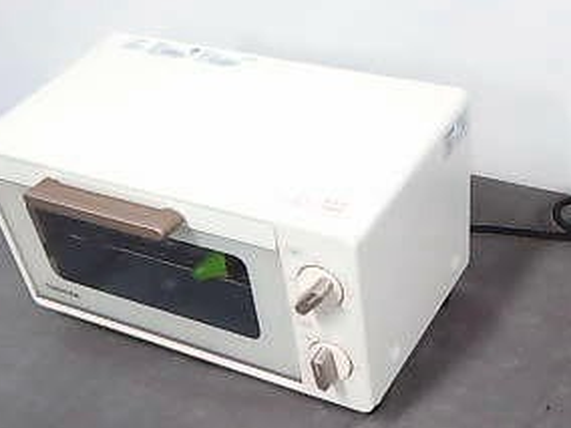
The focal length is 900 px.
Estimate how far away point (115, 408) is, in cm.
78.3
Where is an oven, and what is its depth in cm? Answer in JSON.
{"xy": [250, 127], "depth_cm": 70.3}
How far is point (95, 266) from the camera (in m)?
0.774
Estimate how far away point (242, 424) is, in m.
0.755
